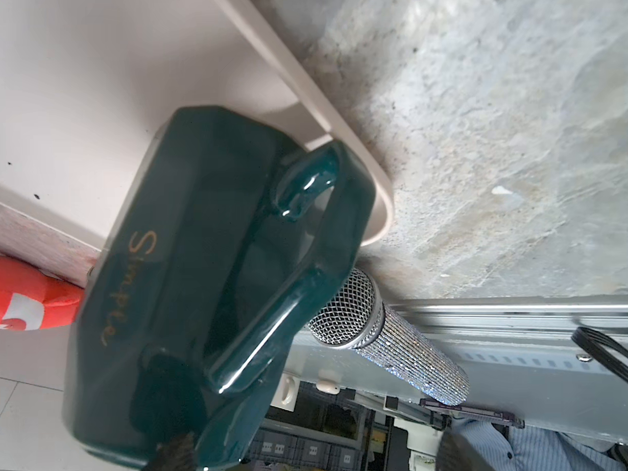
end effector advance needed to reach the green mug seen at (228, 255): 3.4cm
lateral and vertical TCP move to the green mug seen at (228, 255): left by 2.5cm, up by 4.0cm
